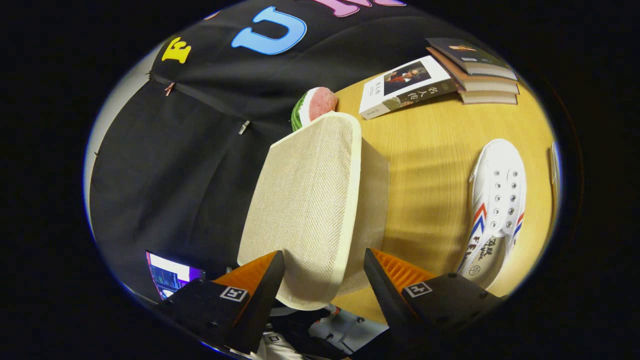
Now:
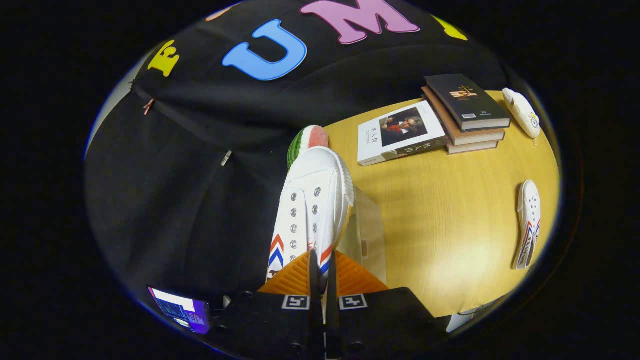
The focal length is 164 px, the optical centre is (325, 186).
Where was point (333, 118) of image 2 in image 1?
[341, 83]
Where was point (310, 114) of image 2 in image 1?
[319, 80]
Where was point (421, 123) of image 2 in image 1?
[424, 71]
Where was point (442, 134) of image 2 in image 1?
[447, 77]
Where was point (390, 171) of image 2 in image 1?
[395, 123]
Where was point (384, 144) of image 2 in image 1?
[386, 93]
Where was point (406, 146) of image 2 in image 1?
[408, 91]
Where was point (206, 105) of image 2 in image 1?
[221, 81]
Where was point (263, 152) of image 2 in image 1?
[280, 122]
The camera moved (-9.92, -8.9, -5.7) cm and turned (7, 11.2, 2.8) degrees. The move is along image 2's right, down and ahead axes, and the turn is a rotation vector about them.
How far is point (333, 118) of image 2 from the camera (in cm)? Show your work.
In image 1: (341, 83)
Lens distortion: too large to triangulate
Depth ~ 77.1 cm
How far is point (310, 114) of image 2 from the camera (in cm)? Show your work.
In image 1: (319, 80)
Lens distortion: too large to triangulate
Depth ~ 75.1 cm
